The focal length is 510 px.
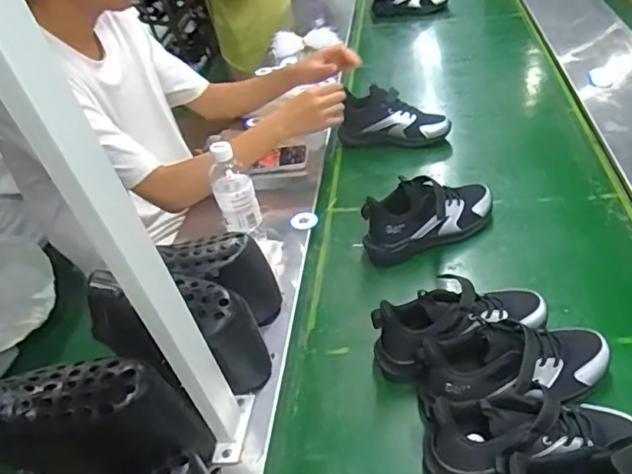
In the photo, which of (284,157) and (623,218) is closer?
(623,218)

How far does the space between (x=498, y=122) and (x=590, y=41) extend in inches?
18.12

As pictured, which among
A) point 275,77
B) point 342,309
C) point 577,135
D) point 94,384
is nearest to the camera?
point 94,384

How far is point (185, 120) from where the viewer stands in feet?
4.174

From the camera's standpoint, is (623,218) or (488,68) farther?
(488,68)

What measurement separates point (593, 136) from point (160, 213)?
2.968 feet

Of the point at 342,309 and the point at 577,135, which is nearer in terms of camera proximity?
the point at 342,309

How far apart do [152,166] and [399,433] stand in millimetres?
654

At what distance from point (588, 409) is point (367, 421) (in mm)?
265

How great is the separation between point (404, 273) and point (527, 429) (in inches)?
14.42

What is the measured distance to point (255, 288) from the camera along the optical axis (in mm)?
738

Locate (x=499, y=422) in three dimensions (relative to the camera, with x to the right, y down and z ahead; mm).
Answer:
(190, 193, 498)

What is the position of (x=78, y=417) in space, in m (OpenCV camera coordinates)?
(-0.204, 0.160, 0.482)

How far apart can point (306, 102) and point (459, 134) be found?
36.5cm

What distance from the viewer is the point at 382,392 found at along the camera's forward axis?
652 millimetres

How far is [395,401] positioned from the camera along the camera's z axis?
0.639m

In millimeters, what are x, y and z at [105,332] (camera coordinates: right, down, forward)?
(-226, 107, 607)

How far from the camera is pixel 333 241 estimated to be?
0.907 metres

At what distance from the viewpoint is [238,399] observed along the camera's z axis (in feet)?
2.147

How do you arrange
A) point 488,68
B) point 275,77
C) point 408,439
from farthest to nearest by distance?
point 488,68 > point 275,77 > point 408,439

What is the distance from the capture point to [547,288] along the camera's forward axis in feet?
2.351

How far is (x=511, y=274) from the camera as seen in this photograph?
754 mm

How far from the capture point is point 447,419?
1.612 ft
